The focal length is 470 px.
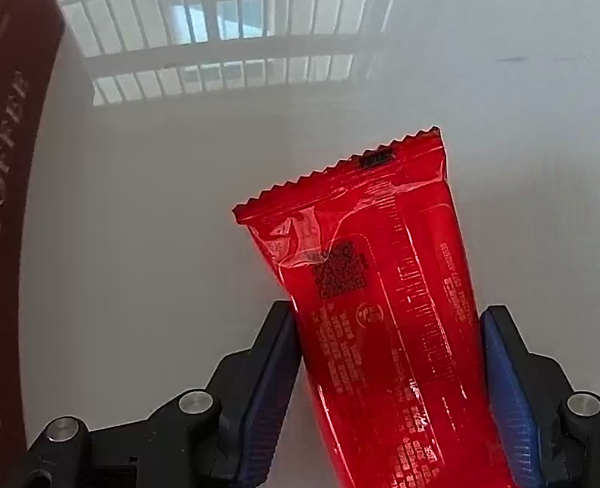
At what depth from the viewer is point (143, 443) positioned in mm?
73

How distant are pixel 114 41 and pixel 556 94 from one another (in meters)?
0.195

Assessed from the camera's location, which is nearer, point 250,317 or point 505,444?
point 505,444

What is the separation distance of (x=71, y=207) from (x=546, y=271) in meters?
0.173

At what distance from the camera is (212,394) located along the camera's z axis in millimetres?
87

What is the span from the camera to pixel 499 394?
9.3 centimetres

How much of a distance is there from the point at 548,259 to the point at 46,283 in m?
0.180

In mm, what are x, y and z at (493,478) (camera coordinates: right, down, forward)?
(46, 61, 100)

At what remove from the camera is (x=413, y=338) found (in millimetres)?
107

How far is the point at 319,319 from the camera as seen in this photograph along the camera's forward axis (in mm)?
111

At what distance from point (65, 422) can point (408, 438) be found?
7.8 centimetres

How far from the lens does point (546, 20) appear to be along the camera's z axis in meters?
0.187

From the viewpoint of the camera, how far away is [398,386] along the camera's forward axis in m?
0.107

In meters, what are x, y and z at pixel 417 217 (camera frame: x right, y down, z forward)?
(0.029, -0.006, 0.110)

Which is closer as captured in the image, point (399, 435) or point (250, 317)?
point (399, 435)

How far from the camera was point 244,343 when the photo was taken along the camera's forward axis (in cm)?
14.3

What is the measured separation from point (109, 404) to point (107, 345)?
19mm

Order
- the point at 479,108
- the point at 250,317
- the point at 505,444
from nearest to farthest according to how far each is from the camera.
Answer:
the point at 505,444, the point at 250,317, the point at 479,108

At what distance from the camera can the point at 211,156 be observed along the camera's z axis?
0.160 m

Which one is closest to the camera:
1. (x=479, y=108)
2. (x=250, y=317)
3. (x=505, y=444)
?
(x=505, y=444)

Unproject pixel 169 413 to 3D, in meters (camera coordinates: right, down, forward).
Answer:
(-0.025, 0.032, 0.081)

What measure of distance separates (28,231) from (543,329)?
0.188 metres

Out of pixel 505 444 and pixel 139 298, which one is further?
pixel 139 298
